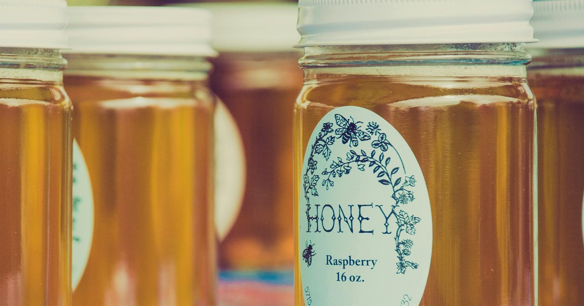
The z-distance from the camera to the jar lid at <139, 31> is 42.2 centimetres.
The z-distance from the camera to the blurred jar in background at <260, 127> is 51.8 centimetres.
The z-distance from the camera to the white label at <80, 216> is 41.9 centimetres.
The z-distance from the camera to the spot at pixel <242, 214> is 52.2 centimetres.
